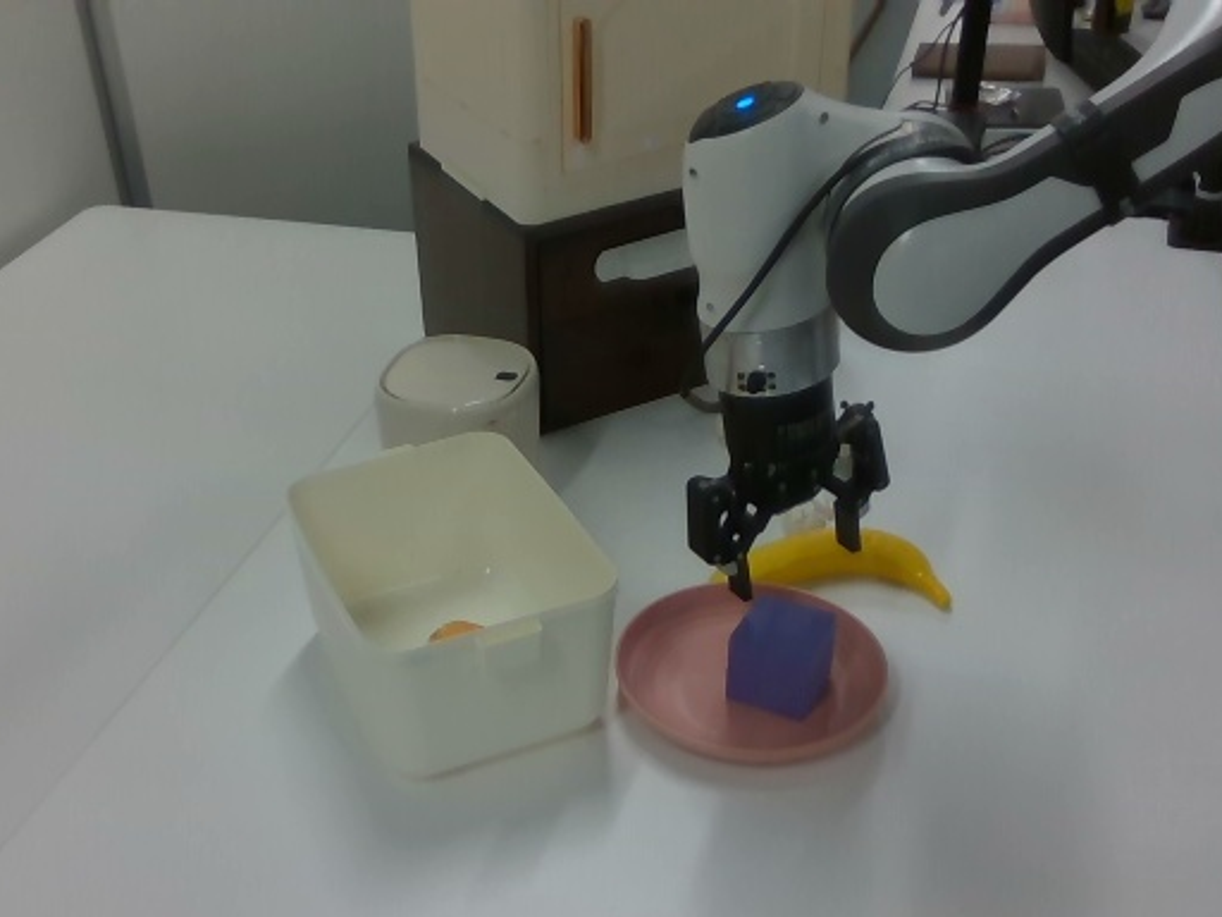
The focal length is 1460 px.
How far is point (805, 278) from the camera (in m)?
0.89
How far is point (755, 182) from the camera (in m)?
0.85
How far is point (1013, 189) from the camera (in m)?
0.77
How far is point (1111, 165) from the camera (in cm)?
75.7
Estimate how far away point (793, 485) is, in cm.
100.4
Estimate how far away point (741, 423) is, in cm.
96.0
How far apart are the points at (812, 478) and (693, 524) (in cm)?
8.6
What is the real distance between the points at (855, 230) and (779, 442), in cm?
19.0
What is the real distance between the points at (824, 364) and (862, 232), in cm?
14.6
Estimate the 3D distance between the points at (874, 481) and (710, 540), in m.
0.13
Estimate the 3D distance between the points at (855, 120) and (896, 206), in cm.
10.1
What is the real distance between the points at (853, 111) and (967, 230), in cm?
13.0
